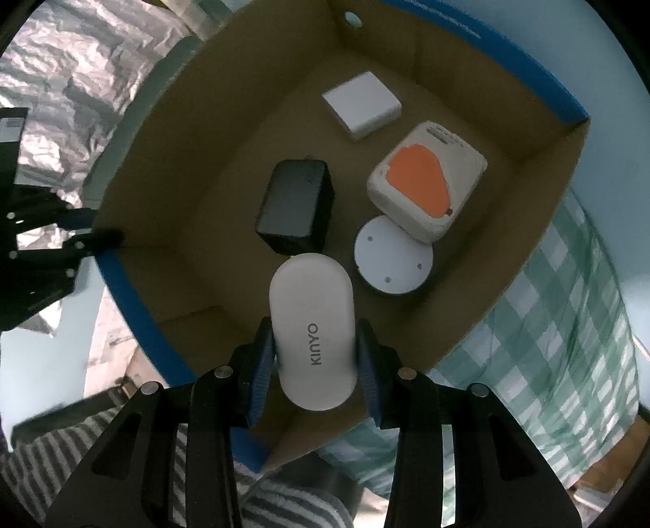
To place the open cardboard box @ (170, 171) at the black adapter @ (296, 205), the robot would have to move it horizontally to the right in the image.
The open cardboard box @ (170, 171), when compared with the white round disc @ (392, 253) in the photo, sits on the left.
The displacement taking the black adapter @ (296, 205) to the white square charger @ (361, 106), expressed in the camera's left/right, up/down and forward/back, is 2 inches to the right, 3 inches up and 0 inches forward.
